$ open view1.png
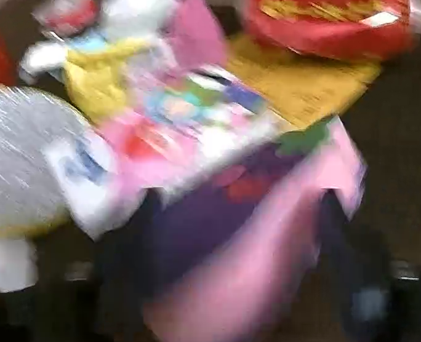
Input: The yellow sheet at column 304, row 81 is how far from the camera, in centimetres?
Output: 22.3
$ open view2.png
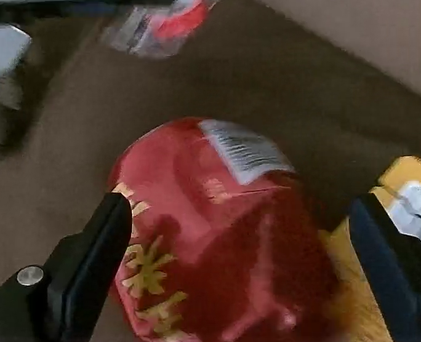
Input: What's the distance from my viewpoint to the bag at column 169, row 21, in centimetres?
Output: 25.3
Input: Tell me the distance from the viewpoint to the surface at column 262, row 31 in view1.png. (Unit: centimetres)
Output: 20.4
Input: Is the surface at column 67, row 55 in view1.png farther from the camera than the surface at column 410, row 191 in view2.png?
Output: yes
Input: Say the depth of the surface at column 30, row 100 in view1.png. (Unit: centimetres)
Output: 22.1
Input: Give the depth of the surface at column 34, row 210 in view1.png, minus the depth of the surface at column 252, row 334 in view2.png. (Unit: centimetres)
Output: 6.4
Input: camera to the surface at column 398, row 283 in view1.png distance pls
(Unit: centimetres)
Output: 7.9
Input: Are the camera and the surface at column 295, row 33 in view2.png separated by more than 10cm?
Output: yes
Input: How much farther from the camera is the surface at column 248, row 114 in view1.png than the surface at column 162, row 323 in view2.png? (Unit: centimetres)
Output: 5.8
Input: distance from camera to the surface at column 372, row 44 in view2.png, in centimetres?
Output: 19.4
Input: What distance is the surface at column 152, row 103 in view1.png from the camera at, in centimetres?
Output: 20.2
